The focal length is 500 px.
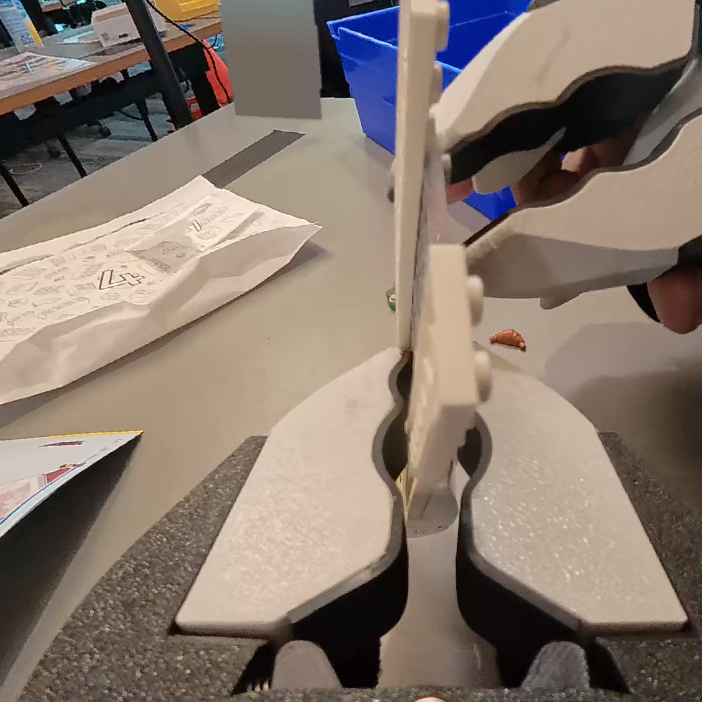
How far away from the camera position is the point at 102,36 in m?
1.960

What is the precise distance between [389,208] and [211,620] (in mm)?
400

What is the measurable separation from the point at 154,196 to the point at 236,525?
1.721ft

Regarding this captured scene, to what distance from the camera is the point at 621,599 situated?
0.058 metres

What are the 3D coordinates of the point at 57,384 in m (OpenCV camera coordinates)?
(-0.163, 0.022, 0.323)

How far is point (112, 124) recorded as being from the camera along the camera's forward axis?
4.253 metres

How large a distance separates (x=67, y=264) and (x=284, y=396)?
259mm

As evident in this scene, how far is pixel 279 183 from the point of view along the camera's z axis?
51.6cm

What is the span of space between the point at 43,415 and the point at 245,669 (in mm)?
298

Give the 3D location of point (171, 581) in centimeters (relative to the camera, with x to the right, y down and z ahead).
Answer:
(-2.3, 3.2, 7.1)

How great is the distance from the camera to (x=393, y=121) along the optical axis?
47.8 centimetres

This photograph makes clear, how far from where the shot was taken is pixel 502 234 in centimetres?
10.9

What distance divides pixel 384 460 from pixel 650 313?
11.9 centimetres

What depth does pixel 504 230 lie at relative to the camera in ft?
0.358

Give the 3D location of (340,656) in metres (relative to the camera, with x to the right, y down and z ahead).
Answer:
(-0.001, 0.044, 0.071)

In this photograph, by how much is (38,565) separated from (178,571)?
0.669 ft

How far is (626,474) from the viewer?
0.254 feet

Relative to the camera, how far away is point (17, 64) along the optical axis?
190.9cm
